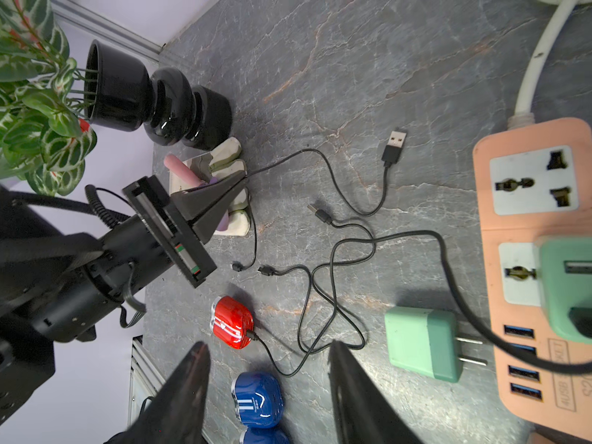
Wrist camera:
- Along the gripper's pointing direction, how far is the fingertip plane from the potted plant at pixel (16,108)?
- Around 0.174 meters to go.
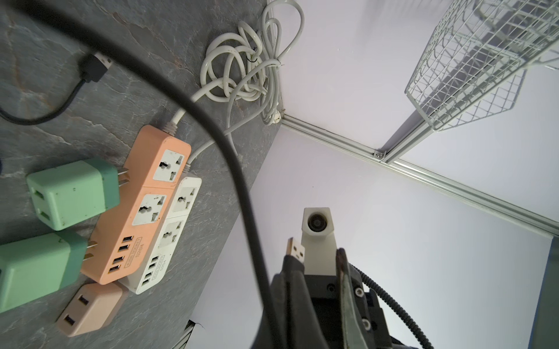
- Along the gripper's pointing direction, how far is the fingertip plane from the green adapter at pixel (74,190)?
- Around 0.066 meters to go.
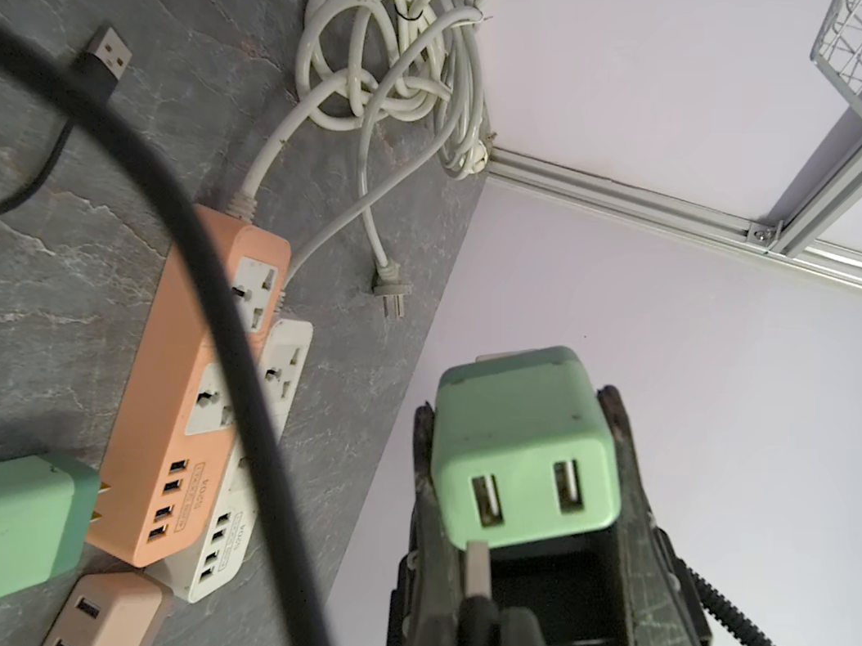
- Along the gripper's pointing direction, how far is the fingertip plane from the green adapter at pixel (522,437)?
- Around 0.024 meters to go.
